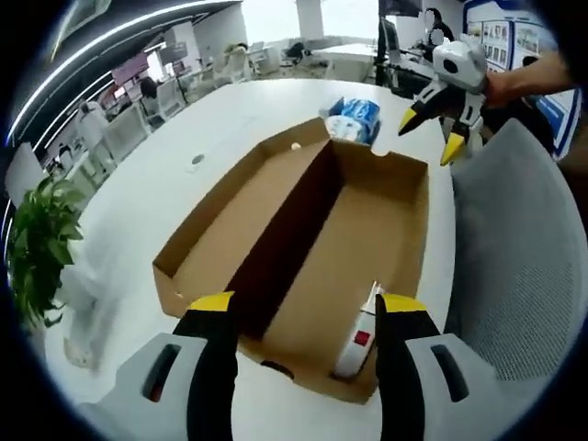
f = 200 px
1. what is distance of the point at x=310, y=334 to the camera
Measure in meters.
Approximately 0.199 meters
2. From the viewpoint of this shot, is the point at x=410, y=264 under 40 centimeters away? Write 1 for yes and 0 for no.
1
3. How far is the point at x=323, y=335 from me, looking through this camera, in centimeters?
Approximately 19.6 centimeters
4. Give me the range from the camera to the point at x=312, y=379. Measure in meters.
Approximately 0.121 meters
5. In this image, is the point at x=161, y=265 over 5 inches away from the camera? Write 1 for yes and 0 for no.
1
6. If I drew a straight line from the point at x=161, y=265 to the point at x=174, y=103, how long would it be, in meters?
Approximately 2.871 meters
